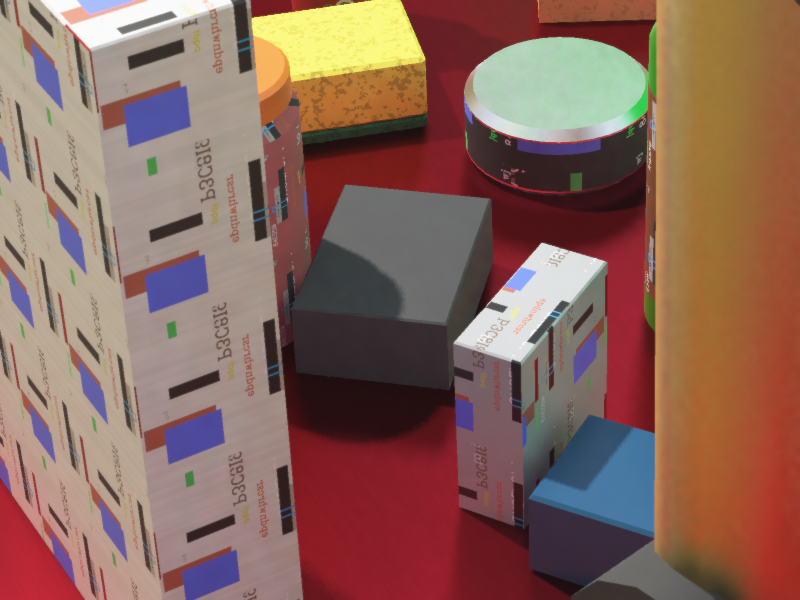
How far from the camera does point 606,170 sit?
1.13 meters

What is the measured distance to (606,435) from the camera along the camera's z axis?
94.9 cm

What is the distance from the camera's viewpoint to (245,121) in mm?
761

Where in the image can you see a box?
(529, 379)

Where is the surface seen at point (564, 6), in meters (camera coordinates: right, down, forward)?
(0.080, -0.142, 1.249)

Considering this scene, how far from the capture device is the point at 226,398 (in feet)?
2.67

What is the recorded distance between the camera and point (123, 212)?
756 millimetres

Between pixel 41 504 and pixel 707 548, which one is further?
pixel 41 504

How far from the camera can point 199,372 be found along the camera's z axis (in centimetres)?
80.3

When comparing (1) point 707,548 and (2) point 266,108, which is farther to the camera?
(2) point 266,108

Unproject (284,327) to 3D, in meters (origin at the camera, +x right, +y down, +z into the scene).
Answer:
(-0.047, 0.011, 1.045)

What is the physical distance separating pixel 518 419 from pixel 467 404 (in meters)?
0.02

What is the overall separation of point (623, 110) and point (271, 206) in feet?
0.64

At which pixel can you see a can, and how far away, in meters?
(557, 116), 1.125 meters

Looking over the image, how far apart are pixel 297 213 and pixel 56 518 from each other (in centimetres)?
16.5

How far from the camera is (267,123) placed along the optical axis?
3.251 feet

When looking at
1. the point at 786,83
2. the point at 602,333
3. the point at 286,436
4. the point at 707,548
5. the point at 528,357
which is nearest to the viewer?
the point at 786,83

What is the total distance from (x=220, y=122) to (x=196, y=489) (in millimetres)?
135

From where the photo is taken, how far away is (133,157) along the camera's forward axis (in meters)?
0.75
